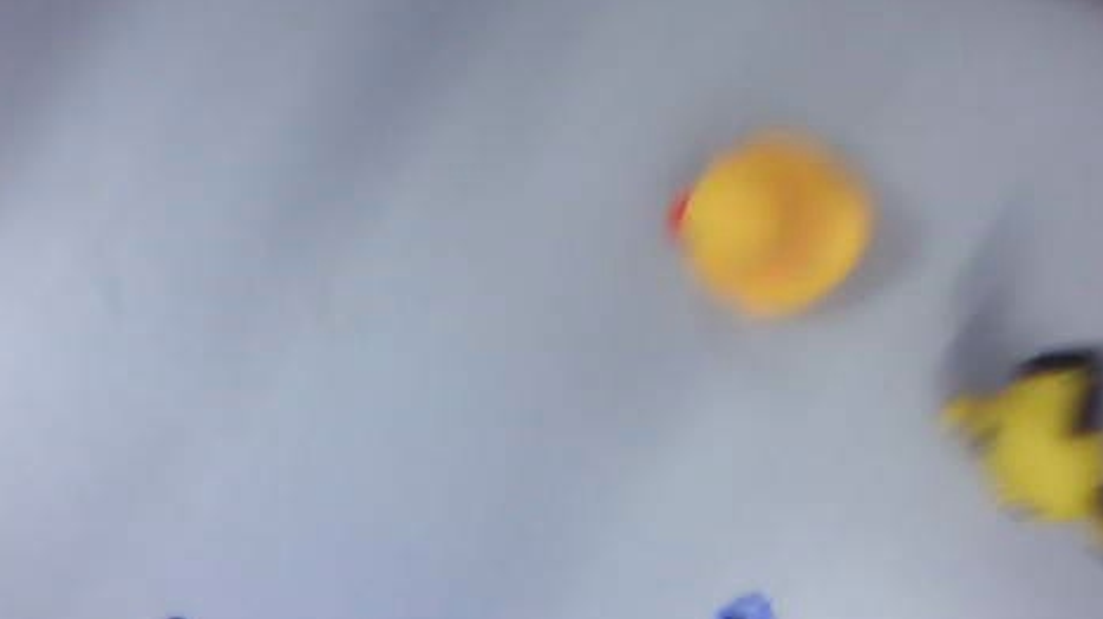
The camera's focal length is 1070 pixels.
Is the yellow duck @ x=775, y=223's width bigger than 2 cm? Yes
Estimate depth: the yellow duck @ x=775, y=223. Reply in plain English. The estimated depth of the yellow duck @ x=775, y=223 from the camera is 0.277 m.
